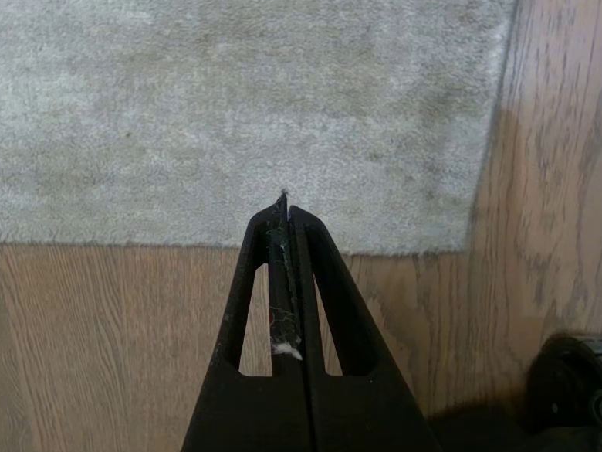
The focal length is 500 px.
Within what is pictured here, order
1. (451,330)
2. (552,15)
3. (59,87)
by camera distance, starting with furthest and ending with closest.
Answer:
(451,330) → (552,15) → (59,87)

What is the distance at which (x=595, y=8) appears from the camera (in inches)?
18.76

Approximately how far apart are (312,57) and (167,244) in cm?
23.0

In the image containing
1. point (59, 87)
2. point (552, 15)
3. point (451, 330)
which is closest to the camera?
point (59, 87)

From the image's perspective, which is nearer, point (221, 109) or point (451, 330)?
point (221, 109)

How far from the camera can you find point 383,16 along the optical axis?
450 millimetres

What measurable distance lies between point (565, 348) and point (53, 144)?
21.76 inches

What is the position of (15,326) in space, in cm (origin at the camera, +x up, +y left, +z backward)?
(-11.4, 32.6, -52.4)

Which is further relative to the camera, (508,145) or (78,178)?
(508,145)

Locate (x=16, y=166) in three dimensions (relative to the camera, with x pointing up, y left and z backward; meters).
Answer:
(0.059, 0.279, -0.458)

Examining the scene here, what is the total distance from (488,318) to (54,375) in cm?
50.2

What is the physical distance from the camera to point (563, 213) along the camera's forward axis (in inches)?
21.10

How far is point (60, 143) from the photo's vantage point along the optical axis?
455mm

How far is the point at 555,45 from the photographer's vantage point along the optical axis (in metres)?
0.483

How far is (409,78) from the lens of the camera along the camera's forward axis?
0.466 metres

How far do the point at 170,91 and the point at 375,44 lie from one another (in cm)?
18.9

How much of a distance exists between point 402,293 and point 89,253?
33.7 centimetres

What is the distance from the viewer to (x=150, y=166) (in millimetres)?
471

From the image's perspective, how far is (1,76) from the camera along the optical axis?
43.2 centimetres

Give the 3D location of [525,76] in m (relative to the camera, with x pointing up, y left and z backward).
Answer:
(0.137, -0.204, -0.490)

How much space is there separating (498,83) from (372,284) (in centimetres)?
22.7

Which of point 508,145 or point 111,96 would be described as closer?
point 111,96

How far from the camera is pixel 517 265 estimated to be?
1.804ft
